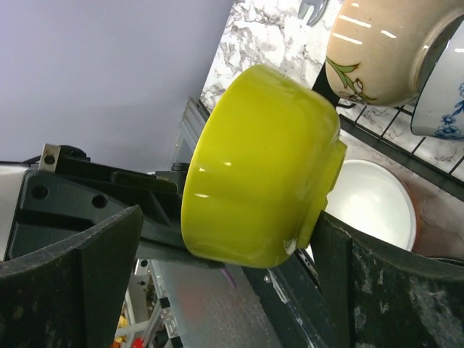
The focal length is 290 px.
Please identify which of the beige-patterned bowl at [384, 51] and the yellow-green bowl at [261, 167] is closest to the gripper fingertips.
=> yellow-green bowl
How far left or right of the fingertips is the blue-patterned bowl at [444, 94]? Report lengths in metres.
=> right: 0.131
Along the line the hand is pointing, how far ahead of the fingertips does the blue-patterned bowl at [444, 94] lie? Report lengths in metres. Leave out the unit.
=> 0.063
